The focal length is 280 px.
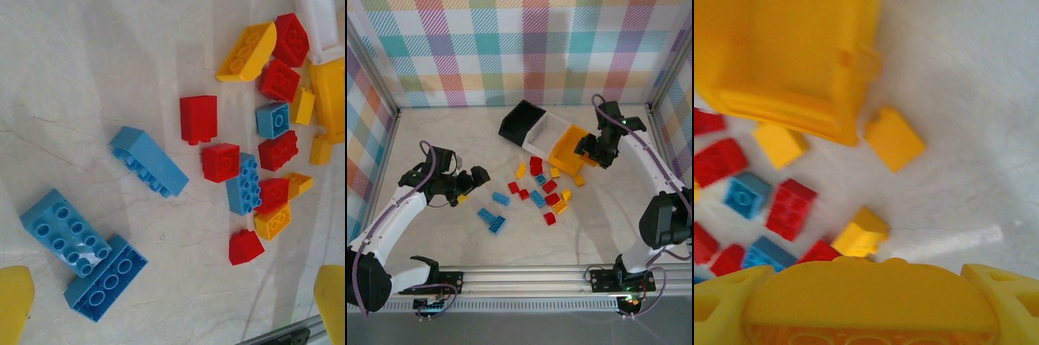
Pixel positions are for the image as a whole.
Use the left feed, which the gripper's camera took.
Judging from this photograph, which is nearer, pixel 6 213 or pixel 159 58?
pixel 6 213

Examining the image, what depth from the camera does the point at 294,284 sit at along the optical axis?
49.0cm

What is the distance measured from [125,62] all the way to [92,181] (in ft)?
0.312

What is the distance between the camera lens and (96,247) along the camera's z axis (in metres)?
0.214

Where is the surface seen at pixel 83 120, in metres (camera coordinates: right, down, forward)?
(-0.065, -0.038, 0.206)

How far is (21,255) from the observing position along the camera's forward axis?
0.201 m

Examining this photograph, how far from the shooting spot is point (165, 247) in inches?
11.20

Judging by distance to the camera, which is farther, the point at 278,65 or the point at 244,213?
the point at 244,213

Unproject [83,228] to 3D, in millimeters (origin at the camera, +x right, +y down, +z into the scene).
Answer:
(-63, 40, 200)

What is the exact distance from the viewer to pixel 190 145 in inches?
10.76

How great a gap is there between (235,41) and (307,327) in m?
0.583

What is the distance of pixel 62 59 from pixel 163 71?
8.3 centimetres

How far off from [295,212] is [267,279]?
0.366ft

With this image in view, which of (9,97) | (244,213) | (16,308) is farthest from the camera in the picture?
(244,213)

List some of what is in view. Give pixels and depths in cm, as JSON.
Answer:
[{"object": "long blue lego", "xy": [148, 160], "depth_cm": 21.0}]

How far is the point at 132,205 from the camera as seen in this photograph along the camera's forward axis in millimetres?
249

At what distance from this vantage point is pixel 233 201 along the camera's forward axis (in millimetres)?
319

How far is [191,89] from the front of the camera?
0.848 feet
